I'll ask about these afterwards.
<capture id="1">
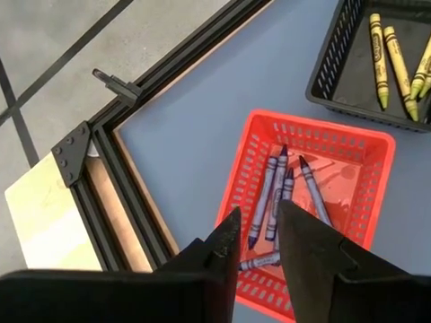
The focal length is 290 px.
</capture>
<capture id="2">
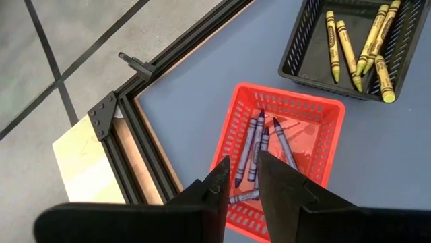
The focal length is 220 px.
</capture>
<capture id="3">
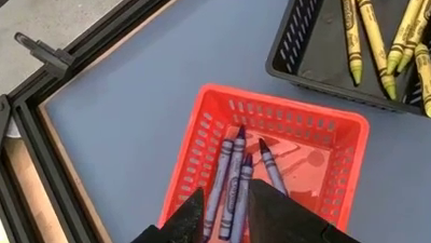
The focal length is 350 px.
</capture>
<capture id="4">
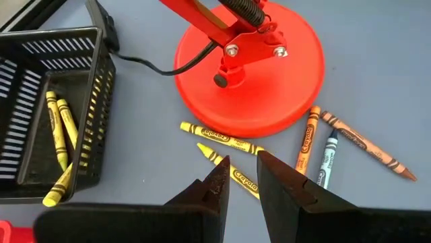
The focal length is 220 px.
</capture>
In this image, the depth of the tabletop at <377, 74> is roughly 8.5 inches.
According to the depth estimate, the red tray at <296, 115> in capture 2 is 10.3 inches from the camera.
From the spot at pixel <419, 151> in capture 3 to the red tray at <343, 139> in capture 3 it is 2.5 inches.
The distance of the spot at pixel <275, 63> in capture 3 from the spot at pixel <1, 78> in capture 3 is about 52.7 inches.
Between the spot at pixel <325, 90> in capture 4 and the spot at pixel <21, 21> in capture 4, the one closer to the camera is the spot at pixel <325, 90> in capture 4.
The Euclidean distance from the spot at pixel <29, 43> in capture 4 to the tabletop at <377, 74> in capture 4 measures 13.8 inches.
